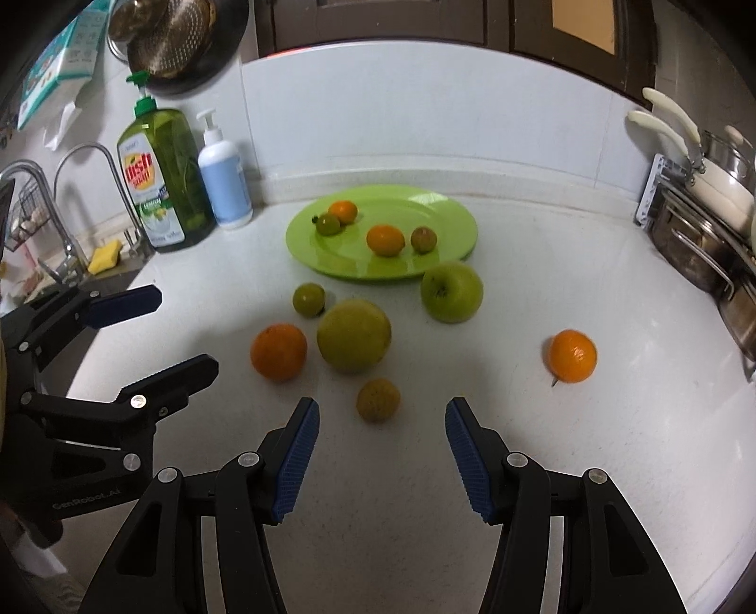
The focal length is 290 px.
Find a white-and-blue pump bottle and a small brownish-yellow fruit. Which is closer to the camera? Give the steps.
White-and-blue pump bottle: at (224, 184), depth: about 31.7 cm
Small brownish-yellow fruit: at (378, 399), depth: about 16.7 cm
Depths: 16.7 < 31.7
Closer: small brownish-yellow fruit
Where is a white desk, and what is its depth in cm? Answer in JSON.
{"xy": [543, 264], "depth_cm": 29.0}
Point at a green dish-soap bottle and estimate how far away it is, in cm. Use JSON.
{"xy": [163, 179], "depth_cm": 26.5}
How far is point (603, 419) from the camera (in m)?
0.16
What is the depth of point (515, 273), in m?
0.28
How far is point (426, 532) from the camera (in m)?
0.13
